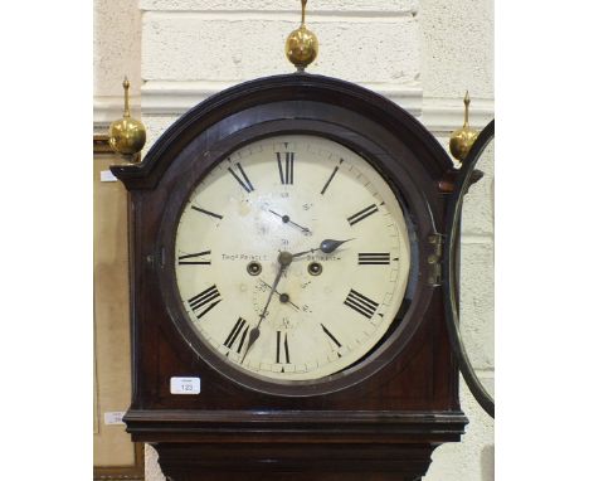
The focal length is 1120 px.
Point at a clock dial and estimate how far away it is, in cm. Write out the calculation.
Position in the image: (291, 258)
Edges: (278, 379), (303, 137)
Span in the image = √((303 − 278)² + (379 − 137)²) = 243 px
Real span ≈ 33.1 cm
Distance from the camera = focal length × real span / span in the image = 1120 × 33.1 / 243 = 152.6 cm
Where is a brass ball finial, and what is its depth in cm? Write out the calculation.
Position in the image: (127, 132)
Edges: (125, 77), (129, 160)
Span in the image = √((129 − 125)² + (160 − 77)²) = 83 px
Real span ≈ 11.5 cm
Distance from the camera = focal length × real span / span in the image = 1120 × 11.5 / 83 = 155.2 cm
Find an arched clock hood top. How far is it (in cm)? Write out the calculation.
Position in the image: (285, 93)
Edges: (111, 169), (415, 118)
Span in the image = √((415 − 111)² + (169 − 118)²) = 308 px
Real span ≈ 41.7 cm
Distance from the camera = focal length × real span / span in the image = 1120 × 41.7 / 308 = 151.6 cm
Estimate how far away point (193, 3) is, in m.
1.788
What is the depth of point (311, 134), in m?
1.517
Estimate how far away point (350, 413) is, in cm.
149.9
